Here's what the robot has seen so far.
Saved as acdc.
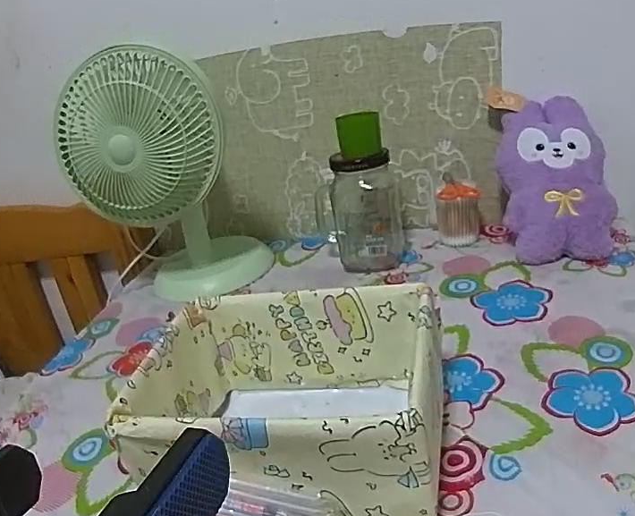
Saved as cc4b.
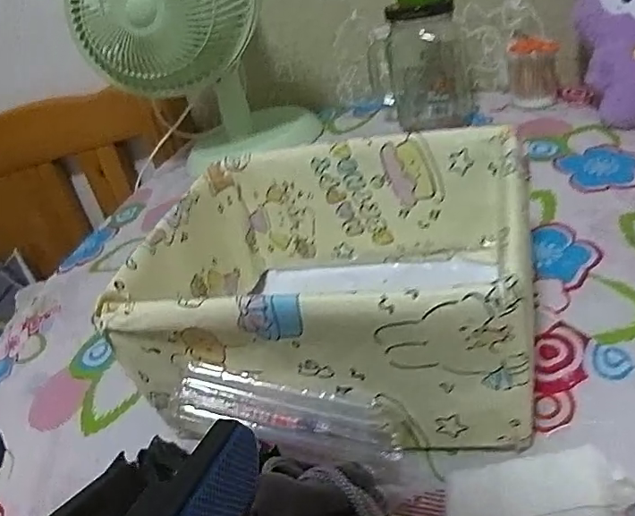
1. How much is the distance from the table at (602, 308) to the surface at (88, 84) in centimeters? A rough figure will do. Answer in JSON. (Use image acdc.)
{"answer_cm": 61}
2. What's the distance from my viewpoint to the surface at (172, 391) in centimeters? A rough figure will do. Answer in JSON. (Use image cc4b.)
{"answer_cm": 27}
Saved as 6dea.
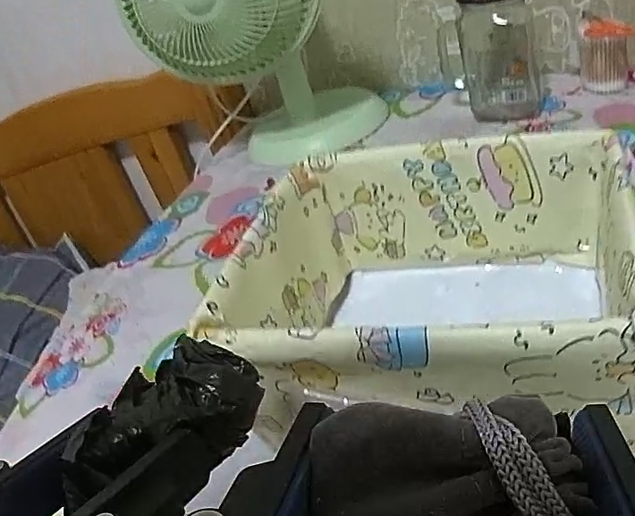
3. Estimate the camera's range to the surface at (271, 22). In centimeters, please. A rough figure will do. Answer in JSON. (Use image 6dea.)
{"answer_cm": 48}
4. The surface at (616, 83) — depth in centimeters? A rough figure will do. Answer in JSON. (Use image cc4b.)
{"answer_cm": 47}
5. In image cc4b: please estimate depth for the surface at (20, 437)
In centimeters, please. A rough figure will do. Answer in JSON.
{"answer_cm": 35}
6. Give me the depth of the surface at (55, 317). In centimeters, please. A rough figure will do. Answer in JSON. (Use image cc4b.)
{"answer_cm": 47}
